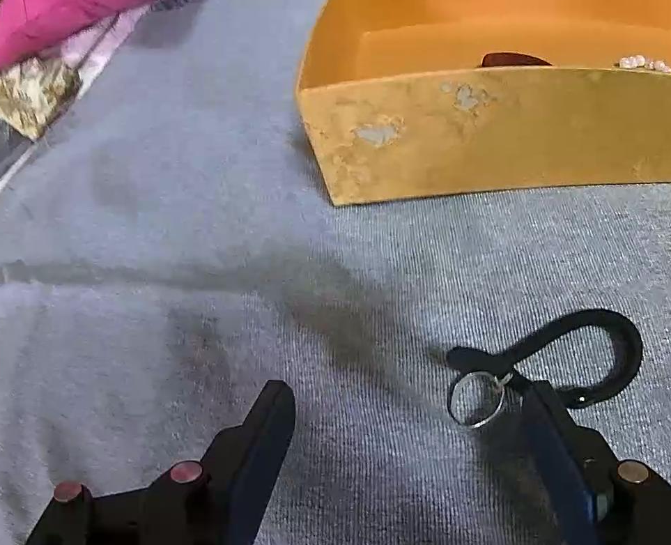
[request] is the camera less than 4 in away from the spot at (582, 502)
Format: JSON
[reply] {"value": true}
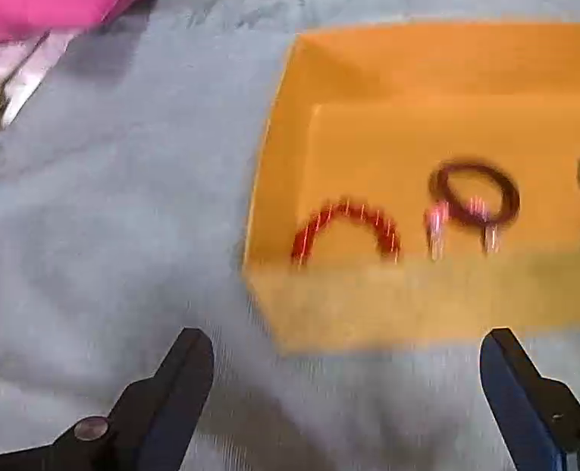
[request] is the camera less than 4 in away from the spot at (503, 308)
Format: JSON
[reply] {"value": false}
